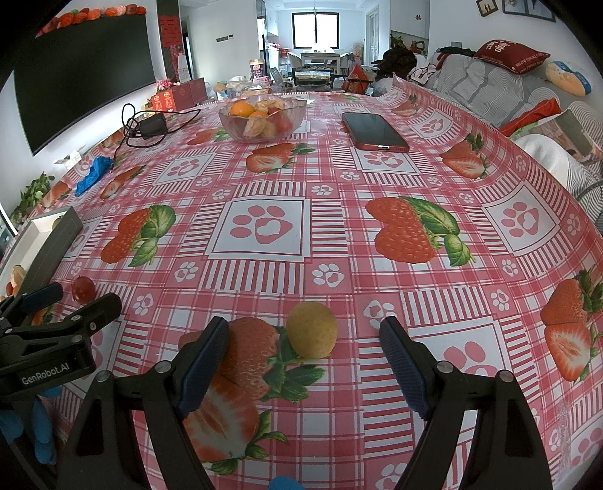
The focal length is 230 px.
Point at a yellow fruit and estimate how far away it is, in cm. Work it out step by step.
Location: (312, 330)
Edges: (286, 331), (337, 329)
Size in pixels = sqrt((337 - 286)^2 + (331 - 329)^2) = 51 px
Physical size: about 2.5 cm
Depth = focal length * physical size / size in pixels = 230 * 2.5 / 51 = 11.3 cm
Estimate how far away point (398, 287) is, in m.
0.14
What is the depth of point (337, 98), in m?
0.48
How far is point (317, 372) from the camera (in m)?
0.11
